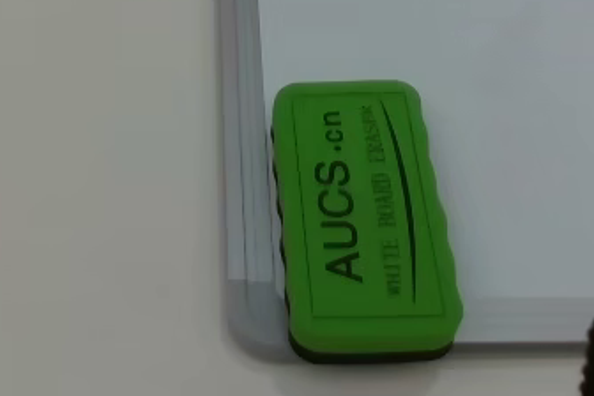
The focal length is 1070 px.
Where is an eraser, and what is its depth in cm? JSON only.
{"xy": [366, 253], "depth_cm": 31.3}
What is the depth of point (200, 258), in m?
0.35
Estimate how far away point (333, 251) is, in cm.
31.3
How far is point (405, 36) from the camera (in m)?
0.41
